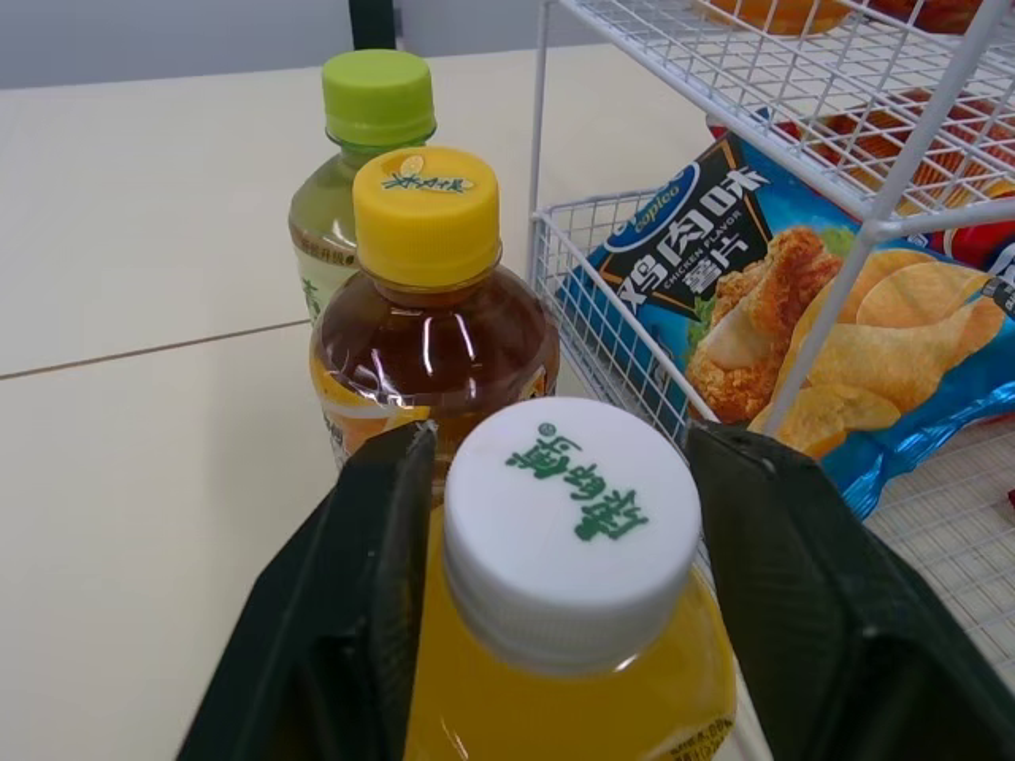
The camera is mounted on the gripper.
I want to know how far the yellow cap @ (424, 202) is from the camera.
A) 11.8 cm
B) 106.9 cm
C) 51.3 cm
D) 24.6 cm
A) 11.8 cm

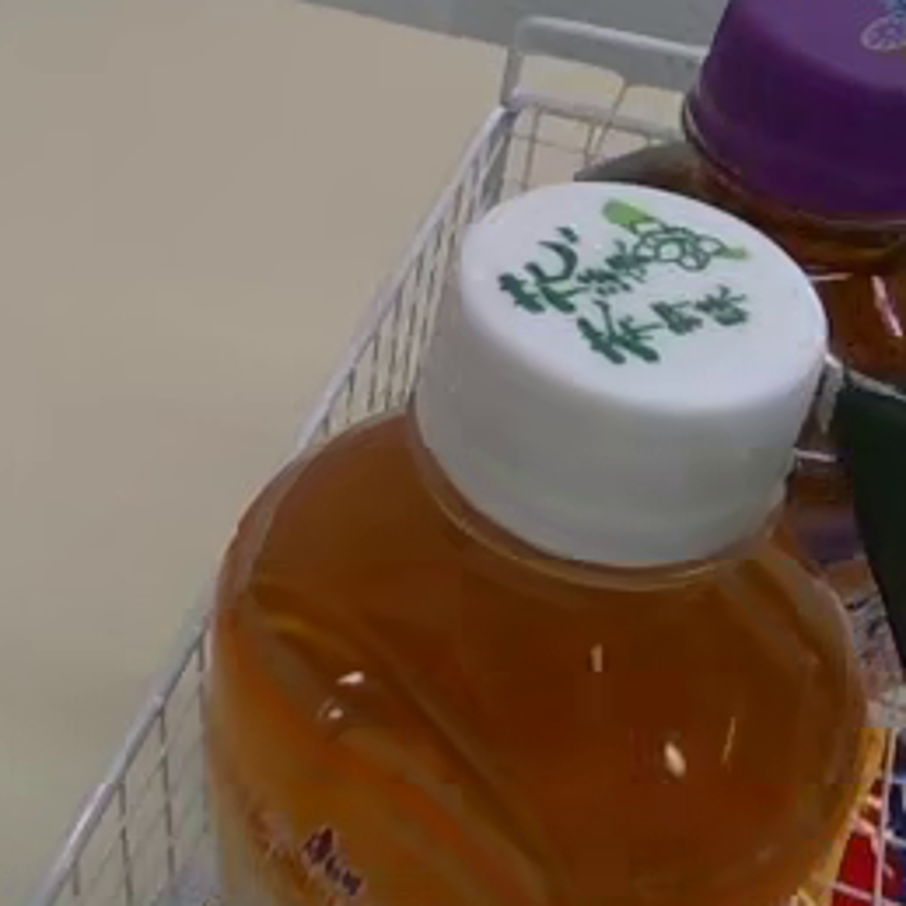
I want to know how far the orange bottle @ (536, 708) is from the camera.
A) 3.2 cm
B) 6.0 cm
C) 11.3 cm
C) 11.3 cm

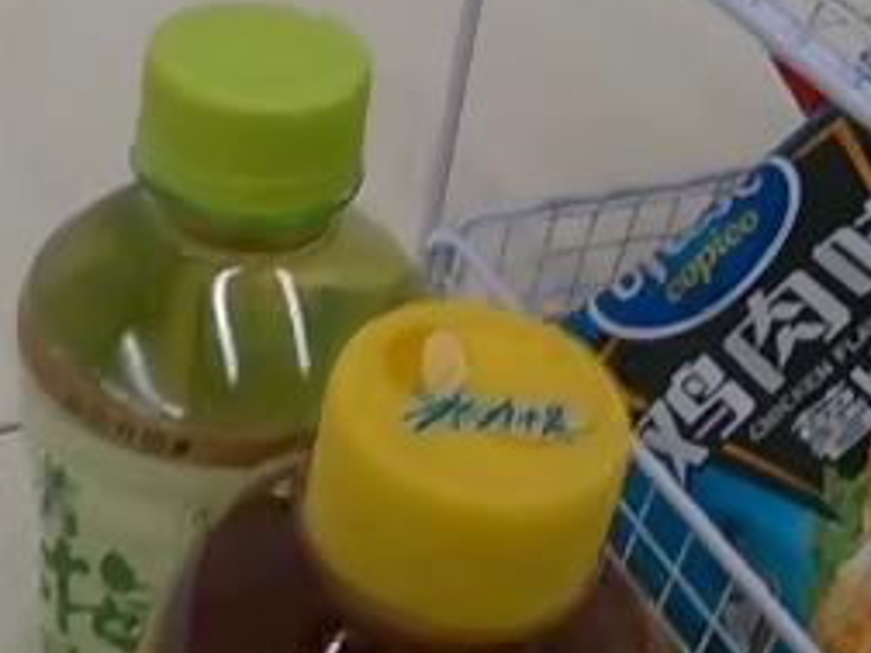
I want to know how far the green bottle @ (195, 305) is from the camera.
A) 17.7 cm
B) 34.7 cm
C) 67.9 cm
A) 17.7 cm

